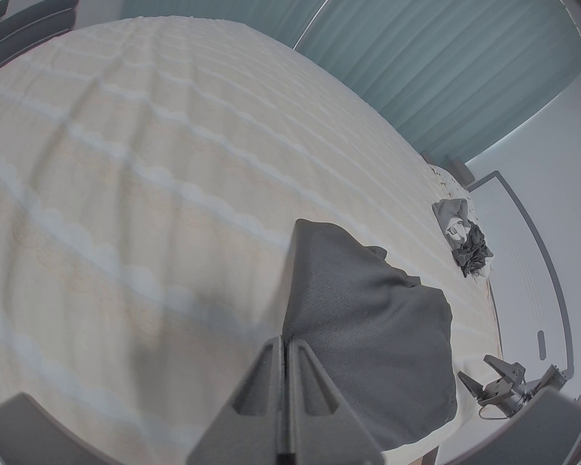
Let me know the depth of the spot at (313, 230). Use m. 0.171 metres.
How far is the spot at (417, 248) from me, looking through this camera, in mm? 329 millimetres.
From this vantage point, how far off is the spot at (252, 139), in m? 0.209 metres.
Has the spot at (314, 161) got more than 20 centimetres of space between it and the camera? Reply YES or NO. YES.
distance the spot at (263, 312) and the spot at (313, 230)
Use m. 0.084 metres.
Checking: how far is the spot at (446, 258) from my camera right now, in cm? 43.7 centimetres.
